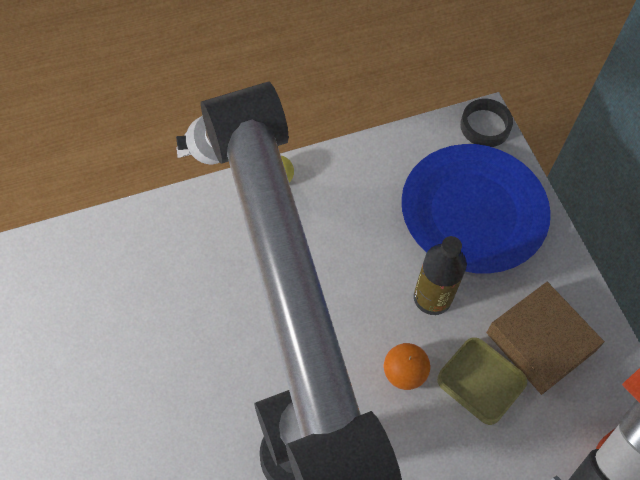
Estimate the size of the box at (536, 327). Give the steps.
True size ≈ 13.4 cm
Endpoints: (516, 304), (573, 369)
Apparent size = sqrt((573 - 516)^2 + (369 - 304)^2) = 86 px
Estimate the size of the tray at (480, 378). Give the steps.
True size ≈ 12.0 cm
Endpoints: (452, 356), (511, 404)
Apparent size = sqrt((511 - 452)^2 + (404 - 356)^2) = 76 px
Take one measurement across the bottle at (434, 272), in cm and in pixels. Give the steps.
True size ≈ 6.3 cm
Endpoints: (421, 268), (460, 281)
Apparent size = sqrt((460 - 421)^2 + (281 - 268)^2) = 41 px
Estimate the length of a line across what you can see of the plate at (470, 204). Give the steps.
True size ≈ 26.0 cm
Endpoints: (409, 175), (543, 240)
Apparent size = sqrt((543 - 409)^2 + (240 - 175)^2) = 149 px
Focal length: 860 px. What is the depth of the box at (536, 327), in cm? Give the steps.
Depth = focal length * true size / apparent size = 860 * 13.4 / 86 = 134.0 cm
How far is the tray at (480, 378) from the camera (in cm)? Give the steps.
Depth = focal length * true size / apparent size = 860 * 12.0 / 76 = 135.8 cm
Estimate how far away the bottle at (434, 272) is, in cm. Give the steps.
Depth = focal length * true size / apparent size = 860 * 6.3 / 41 = 132.1 cm
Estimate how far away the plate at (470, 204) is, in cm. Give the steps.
Depth = focal length * true size / apparent size = 860 * 26.0 / 149 = 150.1 cm
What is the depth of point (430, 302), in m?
1.390
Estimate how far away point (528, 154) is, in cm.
158.7
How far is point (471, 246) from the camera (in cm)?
148.9
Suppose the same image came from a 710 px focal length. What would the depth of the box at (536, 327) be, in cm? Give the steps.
Depth = focal length * true size / apparent size = 710 * 13.4 / 86 = 110.6 cm
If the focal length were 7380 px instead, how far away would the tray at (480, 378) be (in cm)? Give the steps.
Depth = focal length * true size / apparent size = 7380 * 12.0 / 76 = 1165.3 cm
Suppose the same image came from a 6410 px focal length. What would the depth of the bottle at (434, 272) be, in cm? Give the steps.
Depth = focal length * true size / apparent size = 6410 * 6.3 / 41 = 985.0 cm
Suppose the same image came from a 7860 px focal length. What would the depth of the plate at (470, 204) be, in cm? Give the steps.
Depth = focal length * true size / apparent size = 7860 * 26.0 / 149 = 1371.5 cm
